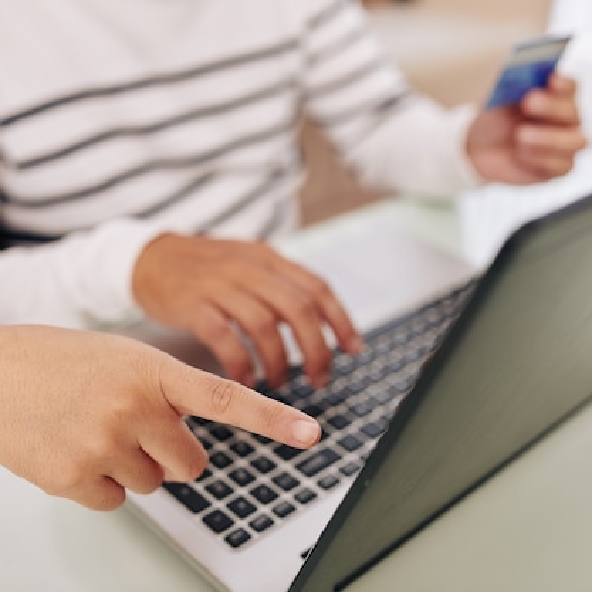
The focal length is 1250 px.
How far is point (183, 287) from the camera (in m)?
0.75
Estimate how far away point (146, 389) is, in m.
0.56
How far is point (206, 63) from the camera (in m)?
0.98
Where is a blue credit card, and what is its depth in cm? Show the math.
Position in the image: (527, 70)
Edges: (487, 108), (568, 36)
Size in the image = sqrt((568 - 487)**2 + (108 - 36)**2) = 108 px
True size ~ 7.5 cm
Depth = focal length * true size / size in the image = 1250 * 7.5 / 108 = 86.8 cm
